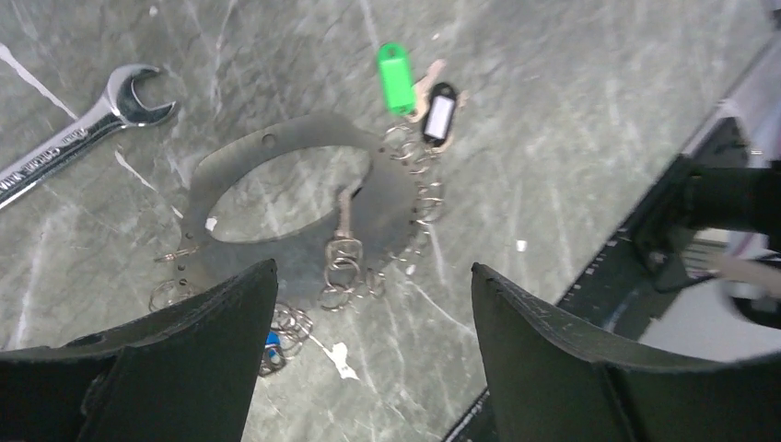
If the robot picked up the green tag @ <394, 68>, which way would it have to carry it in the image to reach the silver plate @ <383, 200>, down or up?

down

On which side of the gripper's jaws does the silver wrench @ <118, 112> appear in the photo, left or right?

left

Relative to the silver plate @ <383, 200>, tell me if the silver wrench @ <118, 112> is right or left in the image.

left

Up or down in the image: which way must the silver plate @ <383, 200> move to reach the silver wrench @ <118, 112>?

up

